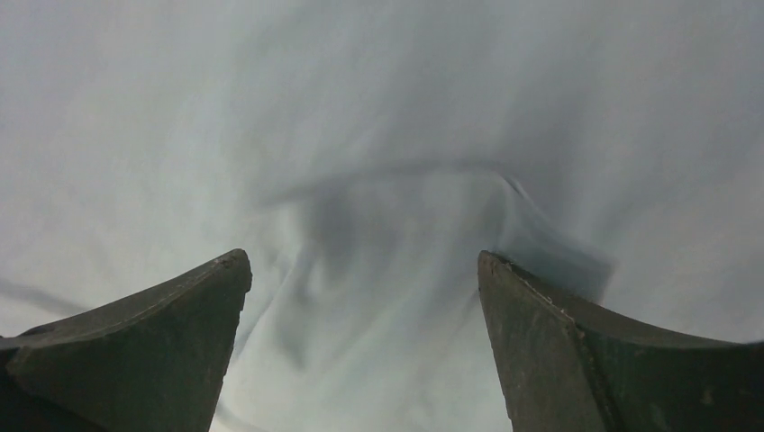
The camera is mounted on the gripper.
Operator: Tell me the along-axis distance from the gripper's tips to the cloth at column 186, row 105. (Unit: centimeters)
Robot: About 7.6 cm along the axis.
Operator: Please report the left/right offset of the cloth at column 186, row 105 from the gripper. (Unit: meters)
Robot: 0.086 m left.
